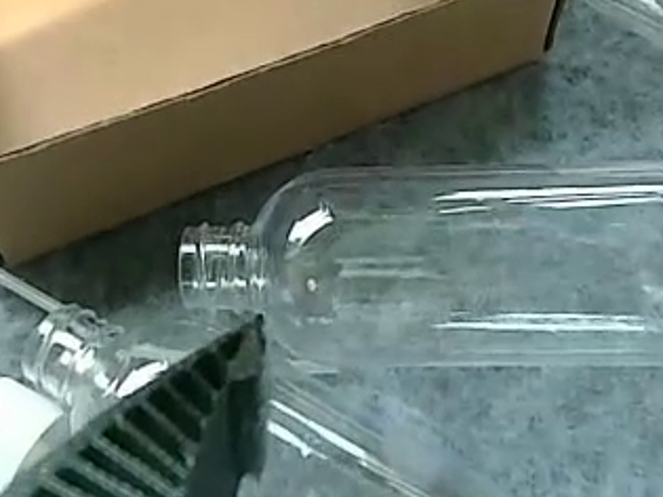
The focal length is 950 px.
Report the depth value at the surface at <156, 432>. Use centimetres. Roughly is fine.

approximately 11 cm

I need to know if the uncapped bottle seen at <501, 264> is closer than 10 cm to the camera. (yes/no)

no

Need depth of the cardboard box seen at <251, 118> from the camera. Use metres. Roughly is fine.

approximately 0.21 m

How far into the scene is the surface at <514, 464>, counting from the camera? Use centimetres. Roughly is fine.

approximately 20 cm

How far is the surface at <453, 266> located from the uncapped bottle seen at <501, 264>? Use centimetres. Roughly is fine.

approximately 1 cm

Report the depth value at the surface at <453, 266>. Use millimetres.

approximately 223 mm

